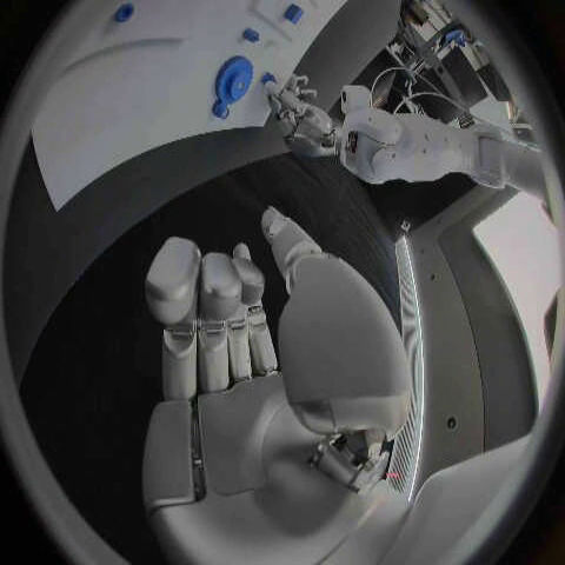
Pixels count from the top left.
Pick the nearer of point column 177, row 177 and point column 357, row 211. Point column 177, row 177
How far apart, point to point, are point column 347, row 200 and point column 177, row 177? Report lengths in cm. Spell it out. One hundred seventy-nine centimetres
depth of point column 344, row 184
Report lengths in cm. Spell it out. One hundred sixty-eight centimetres
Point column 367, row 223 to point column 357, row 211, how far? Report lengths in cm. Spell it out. Twenty-four centimetres
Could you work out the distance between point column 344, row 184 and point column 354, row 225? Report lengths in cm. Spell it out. Forty-eight centimetres
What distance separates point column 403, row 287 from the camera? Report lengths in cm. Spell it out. One hundred seventy-eight centimetres
